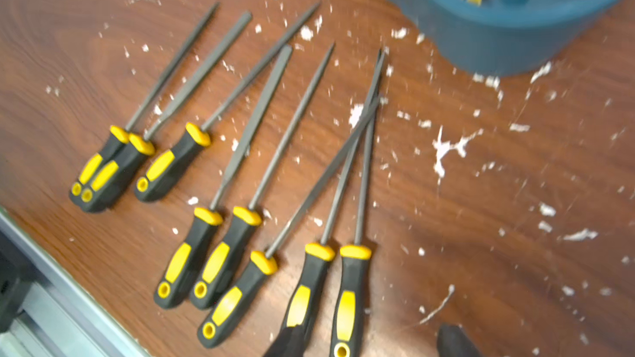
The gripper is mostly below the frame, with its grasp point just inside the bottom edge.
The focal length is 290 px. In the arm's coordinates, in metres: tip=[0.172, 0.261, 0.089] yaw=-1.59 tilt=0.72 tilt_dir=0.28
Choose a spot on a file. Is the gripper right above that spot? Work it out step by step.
File: at (347, 308)
Going straight down, the gripper lands at: (394, 304)
Offset right in the image ≈ -0.023 m
Offset up in the image ≈ 0.000 m
Image right, in the arm's axes = (cos(yaw), sin(yaw)) = (cos(-1.59), sin(-1.59)) = (-0.019, -1.000)
Image up, in the arm's axes = (-sin(yaw), cos(yaw)) = (1.000, -0.019)
Move = offset right * image right + offset up * image up = -0.023 * (-0.019, -1.000) + 0.000 * (1.000, -0.019) = (0.000, 0.023) m
Target = tip + move = (0.172, 0.261) + (0.000, 0.023) = (0.172, 0.284) m
Length of the move = sqrt(0.000^2 + 0.023^2) = 0.023 m
Lined up (within 0.02 m)? 0.023 >= 0.02, so no
